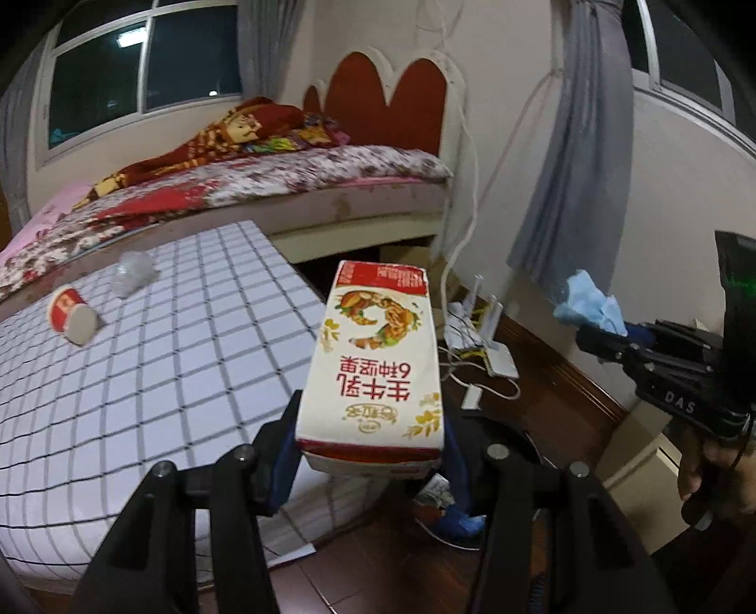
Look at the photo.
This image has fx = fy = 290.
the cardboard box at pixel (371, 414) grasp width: 5.0cm
